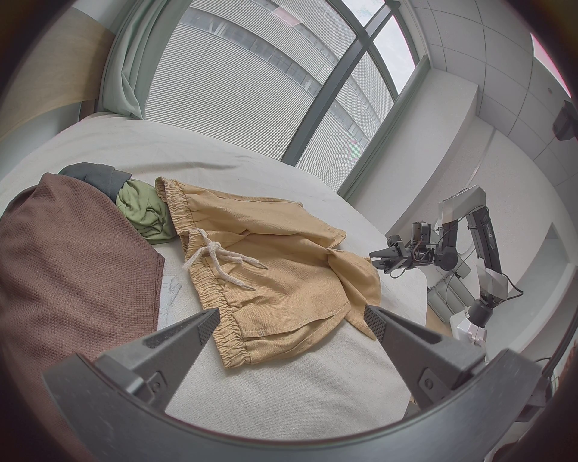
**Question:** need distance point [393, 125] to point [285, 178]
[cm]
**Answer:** 187.2

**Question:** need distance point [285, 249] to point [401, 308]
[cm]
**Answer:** 41.8

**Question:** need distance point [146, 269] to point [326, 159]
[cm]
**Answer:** 180.0

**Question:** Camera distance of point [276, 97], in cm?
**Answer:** 98.3

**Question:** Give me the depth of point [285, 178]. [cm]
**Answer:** 84.2

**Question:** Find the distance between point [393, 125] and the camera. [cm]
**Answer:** 152.4

